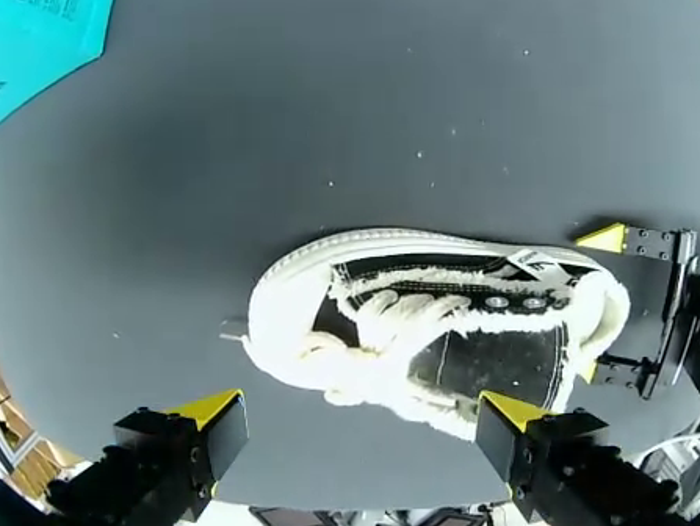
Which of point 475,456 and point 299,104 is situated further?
point 475,456

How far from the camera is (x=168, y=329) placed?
0.238 m

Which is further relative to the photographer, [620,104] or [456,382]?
[620,104]

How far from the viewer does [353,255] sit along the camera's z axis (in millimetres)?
183

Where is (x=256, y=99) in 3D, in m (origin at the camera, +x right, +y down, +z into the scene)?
(-0.063, -0.109, 0.195)

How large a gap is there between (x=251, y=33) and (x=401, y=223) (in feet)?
0.564

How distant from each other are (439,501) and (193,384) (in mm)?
285

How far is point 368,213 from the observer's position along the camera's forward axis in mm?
213

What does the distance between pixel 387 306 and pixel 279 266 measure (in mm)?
76

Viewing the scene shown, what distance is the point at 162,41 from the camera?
18.1cm

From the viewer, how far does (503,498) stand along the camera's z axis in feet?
0.947

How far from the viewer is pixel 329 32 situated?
0.599 ft

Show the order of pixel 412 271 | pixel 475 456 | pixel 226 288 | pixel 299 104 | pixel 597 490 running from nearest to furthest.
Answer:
pixel 597 490, pixel 412 271, pixel 299 104, pixel 226 288, pixel 475 456

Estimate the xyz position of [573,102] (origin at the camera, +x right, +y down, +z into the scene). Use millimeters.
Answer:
(166, -124, 186)

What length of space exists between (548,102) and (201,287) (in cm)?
28.9

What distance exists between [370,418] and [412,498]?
5.28 inches

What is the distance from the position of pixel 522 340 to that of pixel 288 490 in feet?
0.952

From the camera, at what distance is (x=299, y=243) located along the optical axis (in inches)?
8.61

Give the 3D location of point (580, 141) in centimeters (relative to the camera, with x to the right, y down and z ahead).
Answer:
(17.2, -9.5, 19.3)

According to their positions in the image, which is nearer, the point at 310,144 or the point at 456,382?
the point at 456,382

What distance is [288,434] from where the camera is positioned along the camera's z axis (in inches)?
10.28

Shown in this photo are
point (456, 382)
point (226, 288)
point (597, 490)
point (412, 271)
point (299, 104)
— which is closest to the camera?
point (597, 490)

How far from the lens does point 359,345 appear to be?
0.163 m
